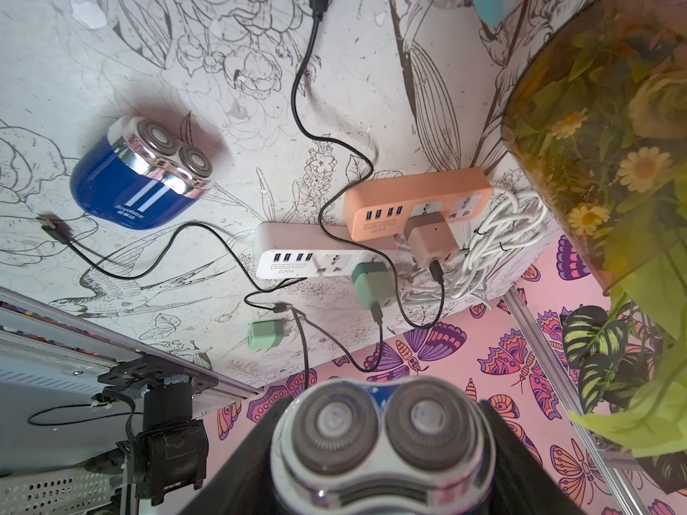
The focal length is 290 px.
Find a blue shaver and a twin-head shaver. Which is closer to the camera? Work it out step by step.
Blue shaver: pixel (136, 178), depth ≈ 16.9 cm
Twin-head shaver: pixel (380, 428), depth ≈ 6.7 cm
Comparison: 6.7 < 16.9
Answer: twin-head shaver
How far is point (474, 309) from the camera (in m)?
0.86
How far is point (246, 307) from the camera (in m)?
0.39
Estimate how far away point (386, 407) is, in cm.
7.0
